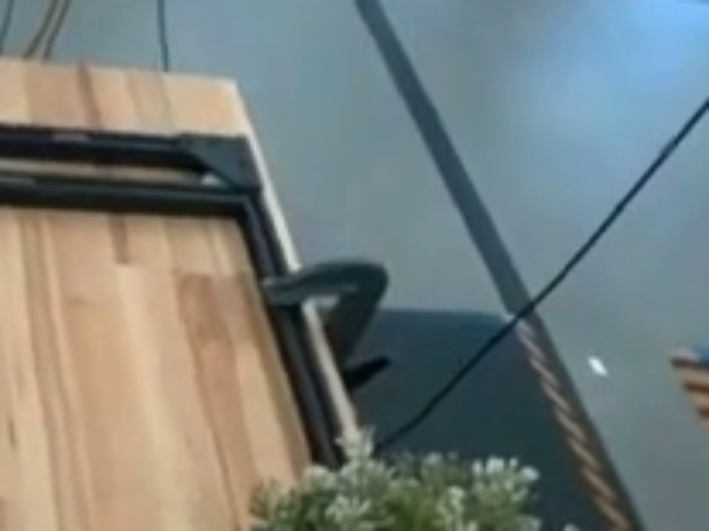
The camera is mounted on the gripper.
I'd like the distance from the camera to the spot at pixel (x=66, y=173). 85 cm
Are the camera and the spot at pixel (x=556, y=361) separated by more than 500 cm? no
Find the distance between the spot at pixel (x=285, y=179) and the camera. 245 cm
